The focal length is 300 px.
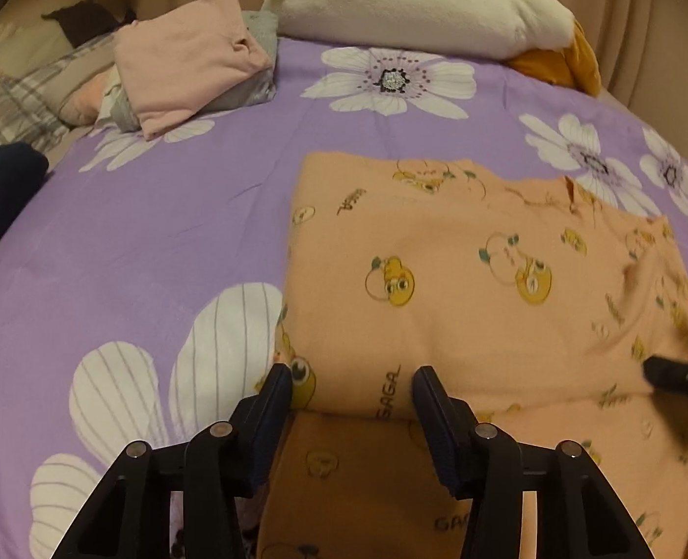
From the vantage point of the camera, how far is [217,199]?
0.651 feet

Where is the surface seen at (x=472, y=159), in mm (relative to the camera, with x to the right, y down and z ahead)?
(114, -109, 239)

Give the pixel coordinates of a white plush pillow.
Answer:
(416, 4)

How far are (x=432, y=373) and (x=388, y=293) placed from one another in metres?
0.04

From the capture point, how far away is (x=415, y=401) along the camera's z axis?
0.10 meters

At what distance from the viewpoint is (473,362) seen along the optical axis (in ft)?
0.39

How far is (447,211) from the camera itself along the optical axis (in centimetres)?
17.4

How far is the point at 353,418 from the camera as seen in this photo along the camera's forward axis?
10.4 cm

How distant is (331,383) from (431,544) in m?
0.07

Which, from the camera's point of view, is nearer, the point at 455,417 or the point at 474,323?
the point at 455,417

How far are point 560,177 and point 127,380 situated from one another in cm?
35.7

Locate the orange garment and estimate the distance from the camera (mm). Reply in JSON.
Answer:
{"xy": [476, 274], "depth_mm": 145}

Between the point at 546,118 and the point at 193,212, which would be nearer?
the point at 193,212

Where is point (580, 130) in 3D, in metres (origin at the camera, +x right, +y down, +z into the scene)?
(0.369, -0.244, 0.329)

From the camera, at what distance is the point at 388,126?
27.2cm

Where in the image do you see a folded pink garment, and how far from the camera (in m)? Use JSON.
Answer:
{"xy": [191, 63], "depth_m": 0.289}

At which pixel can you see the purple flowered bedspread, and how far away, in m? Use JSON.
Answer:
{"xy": [156, 216], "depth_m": 0.191}

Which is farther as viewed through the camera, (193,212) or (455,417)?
(193,212)

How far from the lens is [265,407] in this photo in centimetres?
8.5

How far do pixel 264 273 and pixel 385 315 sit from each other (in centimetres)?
6.8

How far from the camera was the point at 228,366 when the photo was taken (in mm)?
120
